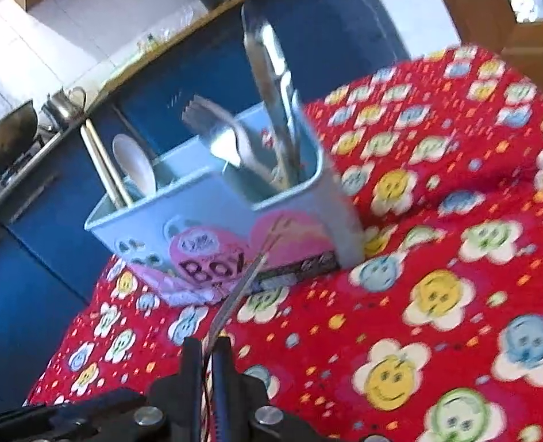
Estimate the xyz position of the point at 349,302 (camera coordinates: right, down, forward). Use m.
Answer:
(0.049, 0.048, 0.209)

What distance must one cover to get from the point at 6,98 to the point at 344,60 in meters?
1.228

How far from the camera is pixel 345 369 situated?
17.4cm

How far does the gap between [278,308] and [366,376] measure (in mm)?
90

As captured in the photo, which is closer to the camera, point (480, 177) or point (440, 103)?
point (480, 177)

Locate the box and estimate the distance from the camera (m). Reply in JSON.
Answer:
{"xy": [231, 227], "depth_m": 0.224}

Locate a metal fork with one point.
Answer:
[240, 290]

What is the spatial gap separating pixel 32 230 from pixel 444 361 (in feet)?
2.652

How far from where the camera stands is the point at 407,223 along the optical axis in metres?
0.257

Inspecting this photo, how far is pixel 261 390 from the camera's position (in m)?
0.092

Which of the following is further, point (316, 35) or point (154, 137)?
point (316, 35)

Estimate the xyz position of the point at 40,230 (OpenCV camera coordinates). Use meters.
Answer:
(-0.517, 0.011, 0.674)

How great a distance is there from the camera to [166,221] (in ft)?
0.751

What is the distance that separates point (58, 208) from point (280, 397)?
2.365ft

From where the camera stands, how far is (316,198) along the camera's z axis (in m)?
0.208

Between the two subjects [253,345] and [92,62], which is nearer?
[253,345]

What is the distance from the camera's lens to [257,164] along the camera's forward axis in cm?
24.6

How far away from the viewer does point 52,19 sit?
3.246 ft

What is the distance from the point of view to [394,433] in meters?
0.132
